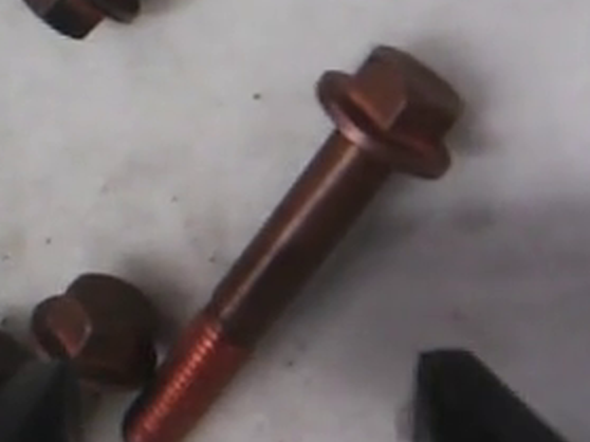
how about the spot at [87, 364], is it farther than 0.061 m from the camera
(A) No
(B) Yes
(B) Yes
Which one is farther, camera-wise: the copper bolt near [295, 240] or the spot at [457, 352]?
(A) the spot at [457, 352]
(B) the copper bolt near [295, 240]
(B) the copper bolt near [295, 240]
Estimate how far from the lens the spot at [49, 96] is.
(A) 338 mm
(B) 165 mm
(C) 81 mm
(B) 165 mm
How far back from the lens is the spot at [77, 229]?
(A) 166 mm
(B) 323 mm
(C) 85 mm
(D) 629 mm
(A) 166 mm
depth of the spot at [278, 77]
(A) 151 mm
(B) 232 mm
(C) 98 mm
(A) 151 mm
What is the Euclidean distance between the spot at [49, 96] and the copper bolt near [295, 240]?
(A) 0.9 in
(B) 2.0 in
(B) 2.0 in
